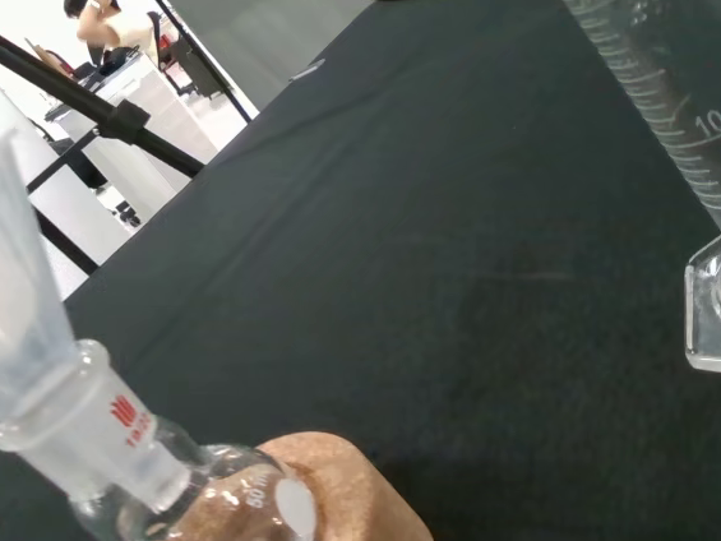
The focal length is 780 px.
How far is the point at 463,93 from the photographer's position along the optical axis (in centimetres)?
45.5

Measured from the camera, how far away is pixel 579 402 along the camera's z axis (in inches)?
7.90

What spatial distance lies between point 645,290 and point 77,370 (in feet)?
0.501

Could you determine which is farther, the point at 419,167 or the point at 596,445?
the point at 419,167

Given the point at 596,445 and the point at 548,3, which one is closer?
the point at 596,445

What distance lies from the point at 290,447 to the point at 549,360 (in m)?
0.077

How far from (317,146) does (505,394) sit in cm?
36.7

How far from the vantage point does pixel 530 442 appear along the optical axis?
0.199 metres

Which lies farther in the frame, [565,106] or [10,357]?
[565,106]

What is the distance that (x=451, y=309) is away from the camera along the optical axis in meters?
0.274

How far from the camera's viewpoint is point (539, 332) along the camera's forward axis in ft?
0.768

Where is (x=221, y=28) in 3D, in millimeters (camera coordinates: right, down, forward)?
(-447, -779, 2518)

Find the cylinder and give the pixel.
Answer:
(691,106)

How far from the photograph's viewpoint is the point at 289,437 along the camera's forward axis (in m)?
0.206

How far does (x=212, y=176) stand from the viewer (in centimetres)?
68.7

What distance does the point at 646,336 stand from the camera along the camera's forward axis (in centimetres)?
20.6

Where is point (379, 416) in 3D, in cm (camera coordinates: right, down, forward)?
(0.6, 4.7, 24.7)

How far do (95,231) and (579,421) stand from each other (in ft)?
10.812
